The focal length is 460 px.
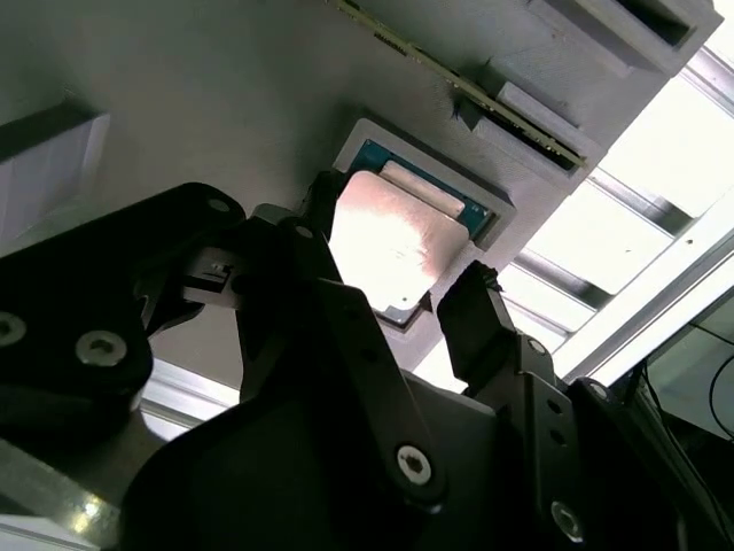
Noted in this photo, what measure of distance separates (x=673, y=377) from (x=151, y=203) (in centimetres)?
139.2

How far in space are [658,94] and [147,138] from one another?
163mm

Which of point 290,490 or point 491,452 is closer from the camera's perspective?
point 290,490

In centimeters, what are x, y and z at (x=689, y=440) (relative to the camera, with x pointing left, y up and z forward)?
(-103.2, -53.0, 142.8)

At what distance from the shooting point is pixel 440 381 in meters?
0.211

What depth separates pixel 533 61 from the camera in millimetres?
130

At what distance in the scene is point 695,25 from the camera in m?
0.105

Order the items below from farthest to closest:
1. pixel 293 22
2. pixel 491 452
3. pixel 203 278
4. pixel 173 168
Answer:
pixel 173 168 > pixel 293 22 > pixel 203 278 > pixel 491 452

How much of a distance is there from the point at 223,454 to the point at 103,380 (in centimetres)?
1.9

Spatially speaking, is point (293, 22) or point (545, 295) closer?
point (293, 22)

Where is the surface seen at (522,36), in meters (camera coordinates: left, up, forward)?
(-0.044, 0.067, 0.127)

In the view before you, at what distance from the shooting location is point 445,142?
5.65 inches

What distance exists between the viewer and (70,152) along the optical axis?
0.439ft

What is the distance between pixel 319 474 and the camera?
0.064m

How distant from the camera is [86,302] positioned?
0.069 meters

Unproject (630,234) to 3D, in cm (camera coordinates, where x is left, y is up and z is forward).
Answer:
(-9.9, 1.4, 16.8)

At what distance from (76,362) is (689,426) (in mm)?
1746

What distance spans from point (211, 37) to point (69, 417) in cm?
11.2

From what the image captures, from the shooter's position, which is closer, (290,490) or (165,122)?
(290,490)

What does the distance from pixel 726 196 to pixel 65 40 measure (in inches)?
8.70

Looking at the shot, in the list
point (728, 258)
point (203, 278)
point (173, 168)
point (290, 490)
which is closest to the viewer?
point (290, 490)

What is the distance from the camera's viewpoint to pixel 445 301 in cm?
15.1

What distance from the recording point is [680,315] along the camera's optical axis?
187mm
